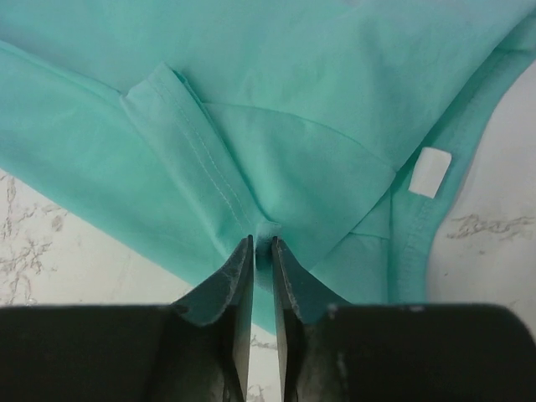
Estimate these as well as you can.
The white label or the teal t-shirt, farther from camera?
the teal t-shirt
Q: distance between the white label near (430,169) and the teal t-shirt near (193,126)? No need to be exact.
~0.14 metres
